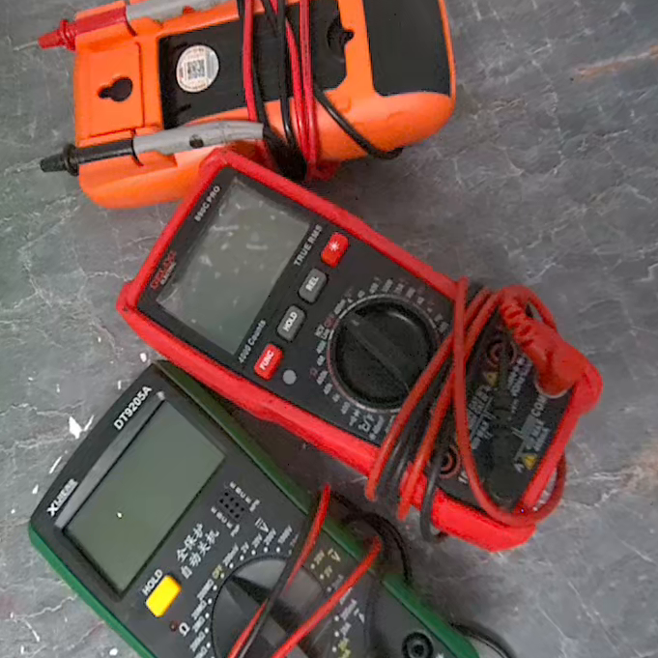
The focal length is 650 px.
> What horizontal direction, left or right, takes the red multimeter at column 401, row 365 to the dark green multimeter at column 169, row 523 in this picture? Return JSON.
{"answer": "left"}
> if the fingers only open to 100 millimeters, is the red multimeter at column 401, row 365 narrow enough for them? Return JSON.
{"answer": true}
> Toward the red multimeter at column 401, row 365, does the dark green multimeter at column 169, row 523 need to move up or down in the image? Return JSON.
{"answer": "up"}
